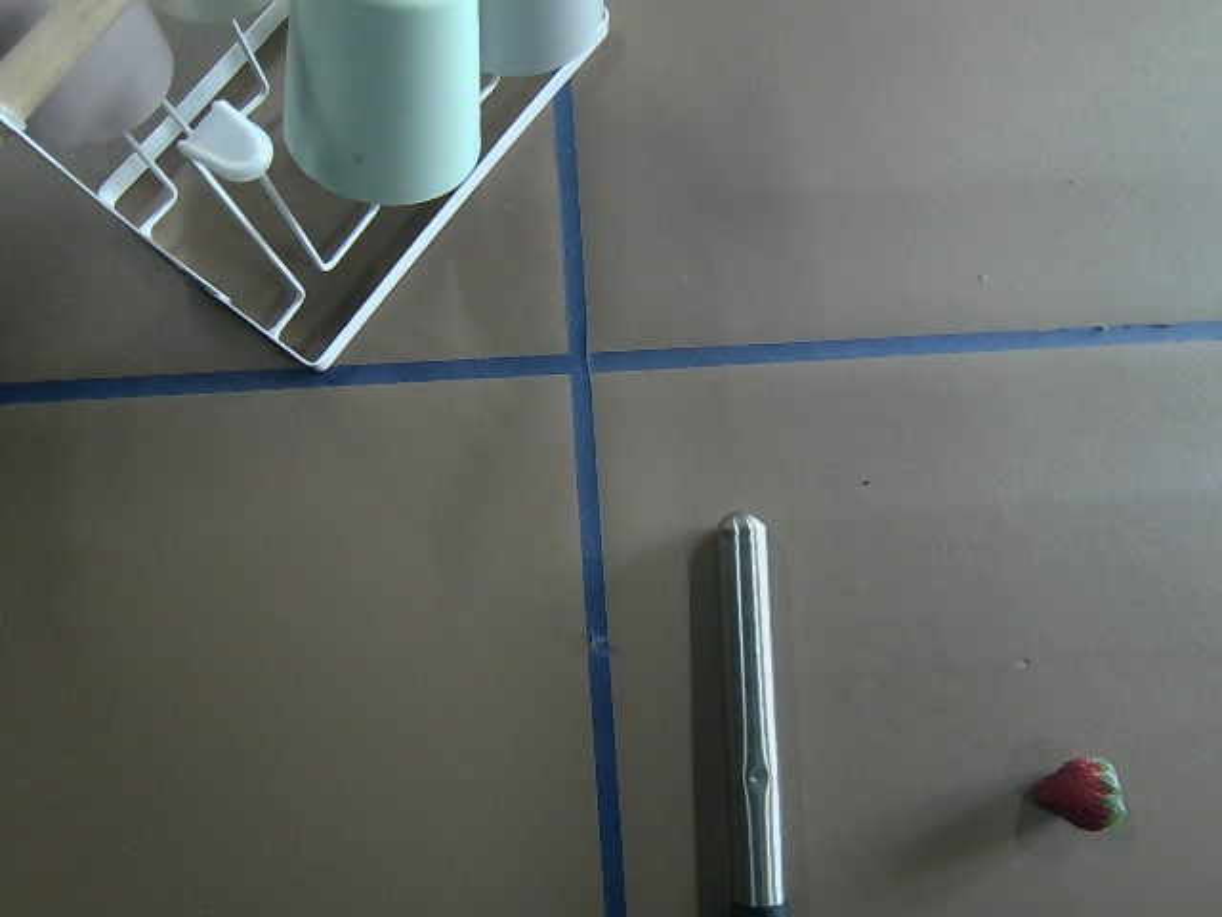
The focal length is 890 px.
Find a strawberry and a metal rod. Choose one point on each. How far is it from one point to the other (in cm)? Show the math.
Strawberry: at (1083, 793), depth: about 39.9 cm
Metal rod: at (757, 845), depth: about 39.4 cm
Offset in the image plane: about 14.9 cm
Depth offset = 39.9 - 39.4 = 0.5 cm
Distance = sqrt(offset in the image plane^2 + depth offset^2) = sqrt(14.9^2 + 0.5^2) = 14.9 cm
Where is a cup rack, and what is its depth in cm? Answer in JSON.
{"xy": [142, 176], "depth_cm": 41.8}
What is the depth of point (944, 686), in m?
0.424
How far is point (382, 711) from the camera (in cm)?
40.5
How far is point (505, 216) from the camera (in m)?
0.433
